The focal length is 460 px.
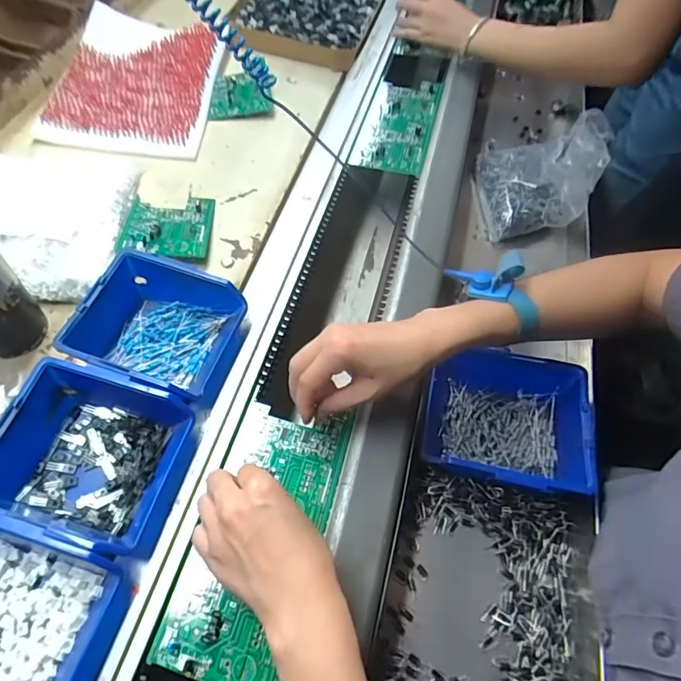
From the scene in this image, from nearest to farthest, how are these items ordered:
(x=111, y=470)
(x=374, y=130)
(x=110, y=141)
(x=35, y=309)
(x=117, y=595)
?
(x=117, y=595) < (x=111, y=470) < (x=35, y=309) < (x=110, y=141) < (x=374, y=130)

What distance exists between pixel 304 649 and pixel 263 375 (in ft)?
0.771

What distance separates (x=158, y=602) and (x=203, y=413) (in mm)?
145

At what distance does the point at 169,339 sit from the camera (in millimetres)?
443

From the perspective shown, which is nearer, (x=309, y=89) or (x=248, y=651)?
(x=248, y=651)

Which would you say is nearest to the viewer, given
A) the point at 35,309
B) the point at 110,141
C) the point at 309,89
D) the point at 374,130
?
the point at 35,309

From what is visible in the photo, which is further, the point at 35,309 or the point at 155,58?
the point at 155,58

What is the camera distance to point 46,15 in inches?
59.75

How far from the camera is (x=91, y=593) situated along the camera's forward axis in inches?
12.55

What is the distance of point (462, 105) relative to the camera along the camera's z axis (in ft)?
2.265

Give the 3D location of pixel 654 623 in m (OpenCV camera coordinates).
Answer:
(0.155, 0.141, 0.244)

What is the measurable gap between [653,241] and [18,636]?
229.2 centimetres

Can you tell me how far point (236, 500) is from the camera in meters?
0.297

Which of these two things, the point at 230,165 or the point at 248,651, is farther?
the point at 230,165

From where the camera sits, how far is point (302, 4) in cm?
81.1

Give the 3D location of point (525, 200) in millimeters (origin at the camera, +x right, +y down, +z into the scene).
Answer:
(235, -181, 601)

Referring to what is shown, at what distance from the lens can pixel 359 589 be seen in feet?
1.109

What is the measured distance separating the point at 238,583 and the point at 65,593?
0.486ft

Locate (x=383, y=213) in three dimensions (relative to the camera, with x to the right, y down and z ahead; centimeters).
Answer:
(6.6, -20.2, 72.8)

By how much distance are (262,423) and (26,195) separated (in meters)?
0.371

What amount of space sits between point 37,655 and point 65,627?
0.022 m

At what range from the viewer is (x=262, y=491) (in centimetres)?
29.8

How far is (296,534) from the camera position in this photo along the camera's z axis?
291mm
